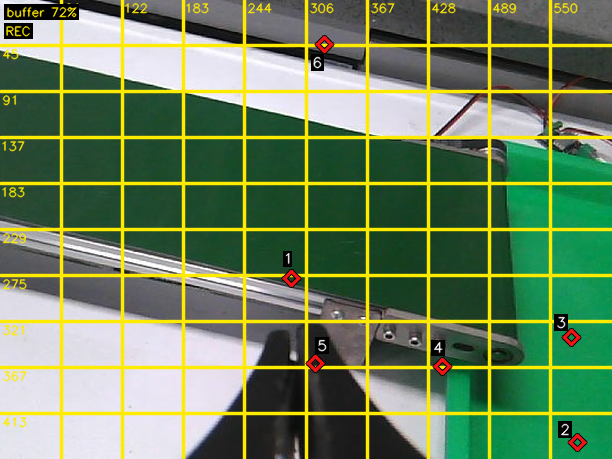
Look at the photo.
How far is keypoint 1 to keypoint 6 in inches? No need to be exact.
13
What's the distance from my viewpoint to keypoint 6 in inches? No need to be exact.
22
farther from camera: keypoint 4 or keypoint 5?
keypoint 4
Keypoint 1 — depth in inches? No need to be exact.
13
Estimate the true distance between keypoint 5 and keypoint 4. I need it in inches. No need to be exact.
12
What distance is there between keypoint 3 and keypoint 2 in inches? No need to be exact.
3
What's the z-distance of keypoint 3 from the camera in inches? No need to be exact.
16
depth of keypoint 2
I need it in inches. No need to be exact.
14
